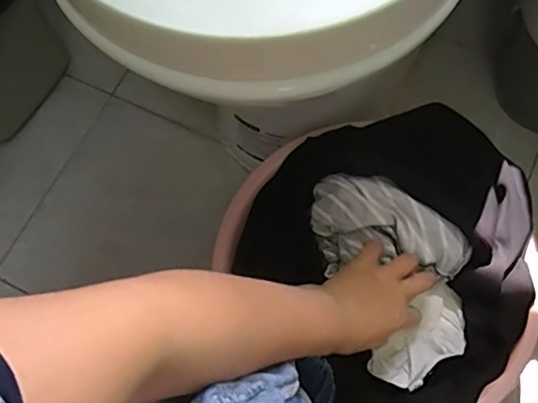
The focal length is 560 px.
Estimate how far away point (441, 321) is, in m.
0.54
